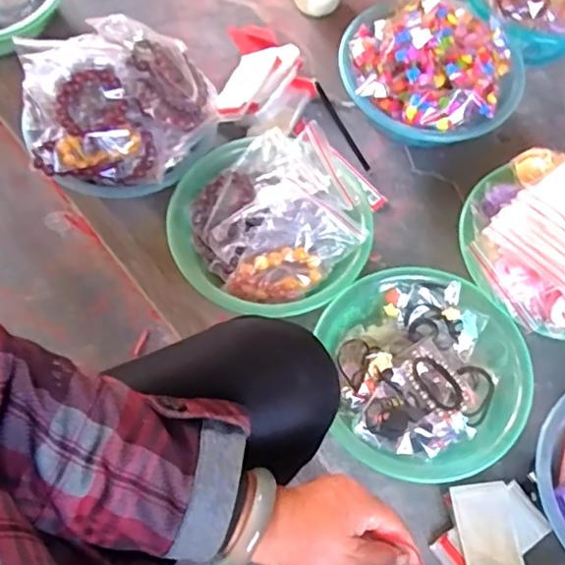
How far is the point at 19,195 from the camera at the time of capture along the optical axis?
1.021 meters

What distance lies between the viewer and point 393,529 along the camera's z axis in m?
0.392

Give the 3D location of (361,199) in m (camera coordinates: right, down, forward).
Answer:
(0.092, -0.093, 0.727)

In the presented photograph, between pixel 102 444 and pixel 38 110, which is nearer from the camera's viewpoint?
pixel 102 444

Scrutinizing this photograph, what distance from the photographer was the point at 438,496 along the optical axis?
630 millimetres

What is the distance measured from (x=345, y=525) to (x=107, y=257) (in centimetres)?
72.1

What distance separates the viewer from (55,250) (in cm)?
101.2

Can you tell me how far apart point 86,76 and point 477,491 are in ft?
2.167

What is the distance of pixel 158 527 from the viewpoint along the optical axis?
1.147ft

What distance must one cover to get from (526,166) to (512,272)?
12.7 cm

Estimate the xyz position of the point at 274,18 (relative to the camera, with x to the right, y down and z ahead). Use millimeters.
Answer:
(-14, -392, 963)

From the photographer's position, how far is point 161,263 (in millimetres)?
789

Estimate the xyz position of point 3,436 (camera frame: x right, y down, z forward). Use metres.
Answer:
(-0.163, 0.091, 0.330)

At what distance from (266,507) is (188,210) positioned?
0.432m

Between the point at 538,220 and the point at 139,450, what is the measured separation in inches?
19.12

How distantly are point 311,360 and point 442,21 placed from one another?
0.537 metres

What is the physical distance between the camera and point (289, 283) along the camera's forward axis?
0.685 meters

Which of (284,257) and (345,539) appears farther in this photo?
(284,257)

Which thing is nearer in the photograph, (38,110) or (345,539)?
(345,539)

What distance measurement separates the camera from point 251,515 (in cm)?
37.3

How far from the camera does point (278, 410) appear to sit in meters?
0.443
